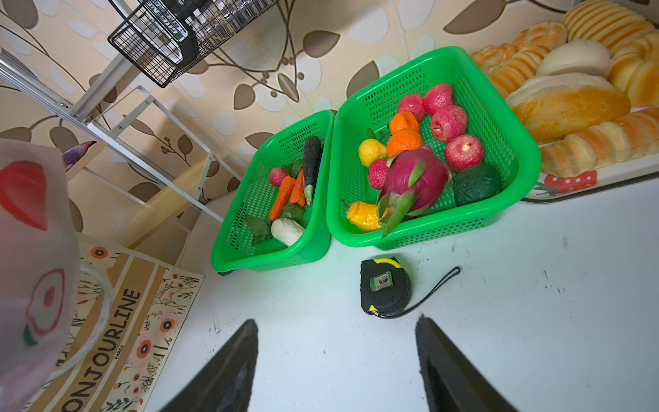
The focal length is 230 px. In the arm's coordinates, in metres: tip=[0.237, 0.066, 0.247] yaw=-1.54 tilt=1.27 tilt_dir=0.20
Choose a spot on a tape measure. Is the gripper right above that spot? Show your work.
Tape measure: at (385, 289)
Where the gripper would land: (447, 393)
Offset right in the image ≈ -0.040 m
Offset up in the image ≈ 0.103 m
Image right, in the arm's axes = (cos(yaw), sin(yaw)) = (cos(-1.54), sin(-1.54)) = (0.031, -1.000)
Image up, in the arm's axes = (-sin(yaw), cos(yaw)) = (1.000, 0.031)
Move = offset right × image right + offset up × image up = -0.040 × (0.031, -1.000) + 0.103 × (1.000, 0.031) = (0.102, 0.043) m
Goal = tip + move = (0.237, 0.066) + (0.102, 0.043) = (0.339, 0.109) m
Length of the move = √(0.102² + 0.043²) = 0.111 m
Lined up (within 0.02 m)? 0.111 ≥ 0.02, so no
